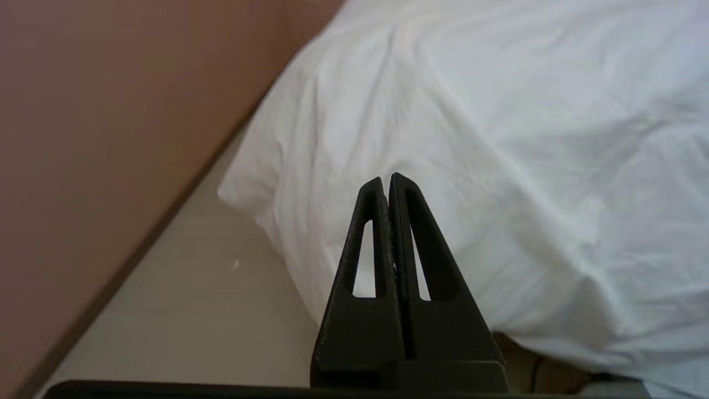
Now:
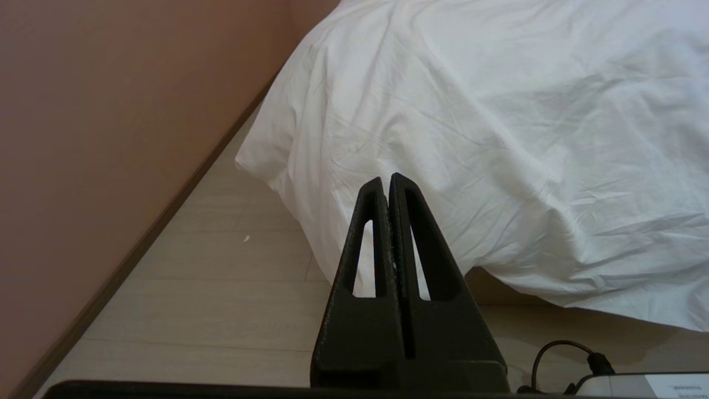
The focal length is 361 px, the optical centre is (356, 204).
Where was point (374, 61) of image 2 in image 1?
[372, 94]
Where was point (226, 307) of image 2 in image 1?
[211, 346]
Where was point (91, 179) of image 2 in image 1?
[66, 204]
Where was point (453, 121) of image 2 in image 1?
[467, 170]
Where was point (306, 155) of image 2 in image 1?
[293, 200]
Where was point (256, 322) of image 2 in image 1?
[242, 365]
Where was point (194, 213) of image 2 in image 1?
[181, 236]
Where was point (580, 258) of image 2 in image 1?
[617, 328]
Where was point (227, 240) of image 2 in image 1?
[215, 268]
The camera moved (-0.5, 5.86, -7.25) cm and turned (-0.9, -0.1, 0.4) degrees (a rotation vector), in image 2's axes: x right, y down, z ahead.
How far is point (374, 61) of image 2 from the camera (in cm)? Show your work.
In image 1: (372, 94)
Lens distortion: small
Without the rotation = (372, 94) rotated by (0.9, 0.1, -0.4) degrees = (372, 88)
Disparity in y = 88 − 61 = 27 px
Pixels from centre = 88 − 204 = -116 px
Depth = (focal length × move down − pixels from centre × move ahead) ÷ disparity = (361 × 5.86 − (-116) × (-7.25)) ÷ 27 = (2115.46 − 841) ÷ 27 = 1274.46 ÷ 27 = 47.2 cm
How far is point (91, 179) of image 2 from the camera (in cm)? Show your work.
In image 1: (66, 204)
Lens distortion: small
Without the rotation = (66, 204) rotated by (0.9, 0.1, -0.4) degrees = (67, 200)
Disparity in x = 67 − 91 = -24 px
Pixels from centre = 67 − 356 = -289 px
Depth = (focal length × move right − pixels from centre × move ahead) ÷ disparity = (361 × (-0.5) − (-289) × (-7.25)) ÷ (-24) = (-180.5 − 2095.25) ÷ (-24) = -2275.75 ÷ (-24) = 94.8 cm
